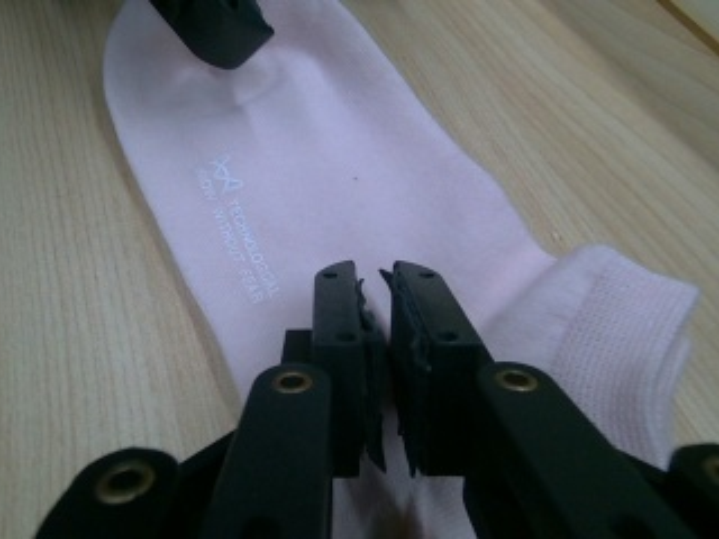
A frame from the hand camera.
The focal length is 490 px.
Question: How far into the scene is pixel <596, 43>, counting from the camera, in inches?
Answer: 7.0

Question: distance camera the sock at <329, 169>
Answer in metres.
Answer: 0.136

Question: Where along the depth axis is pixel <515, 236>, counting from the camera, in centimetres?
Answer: 12.0

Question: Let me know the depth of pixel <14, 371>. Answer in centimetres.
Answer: 10.5

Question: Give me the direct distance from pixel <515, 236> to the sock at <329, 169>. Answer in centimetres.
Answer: 5.3

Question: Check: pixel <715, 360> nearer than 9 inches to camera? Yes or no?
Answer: Yes.

